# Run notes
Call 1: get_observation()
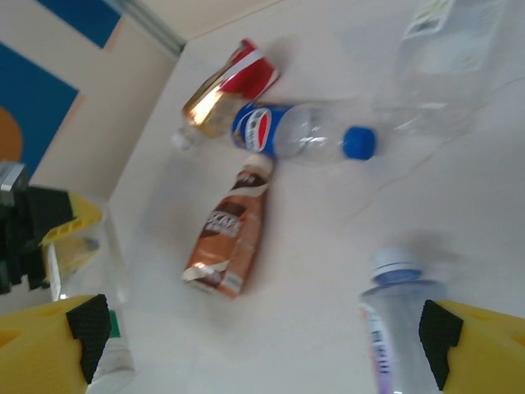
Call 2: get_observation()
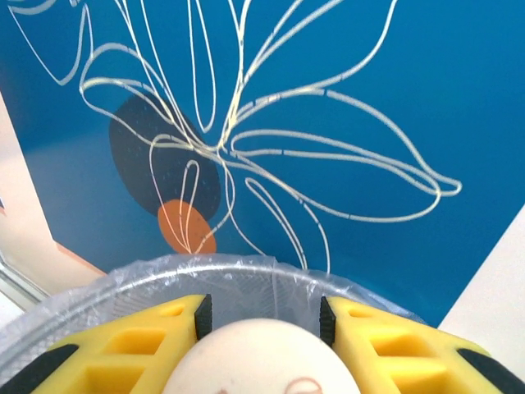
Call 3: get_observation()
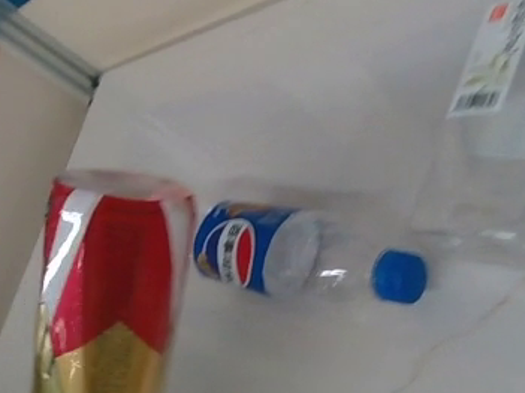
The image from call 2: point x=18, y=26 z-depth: 25cm
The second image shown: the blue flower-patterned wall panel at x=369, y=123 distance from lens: 15cm
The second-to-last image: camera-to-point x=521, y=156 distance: 13cm
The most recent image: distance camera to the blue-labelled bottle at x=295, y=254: 38cm
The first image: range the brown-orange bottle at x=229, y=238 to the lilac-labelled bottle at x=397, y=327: 17cm
